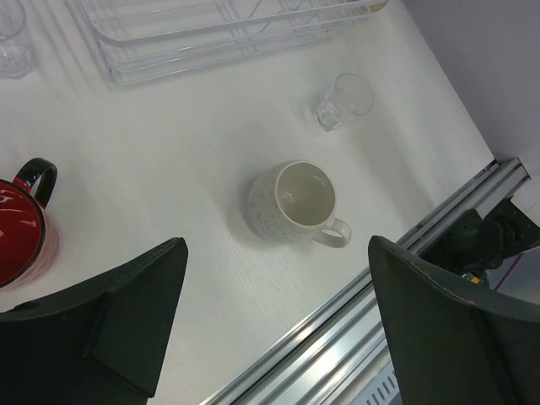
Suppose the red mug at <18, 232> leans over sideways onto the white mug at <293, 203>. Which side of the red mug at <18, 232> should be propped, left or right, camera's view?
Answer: right
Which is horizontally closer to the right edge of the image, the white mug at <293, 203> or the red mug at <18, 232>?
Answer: the white mug
